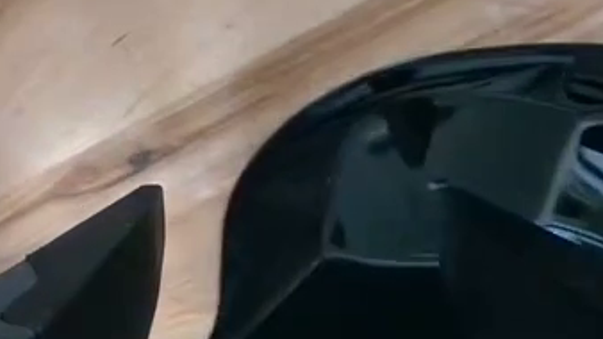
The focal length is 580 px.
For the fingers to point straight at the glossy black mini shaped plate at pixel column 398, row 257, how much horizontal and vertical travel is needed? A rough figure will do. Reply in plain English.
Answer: Slide 2 cm right and 1 cm down.
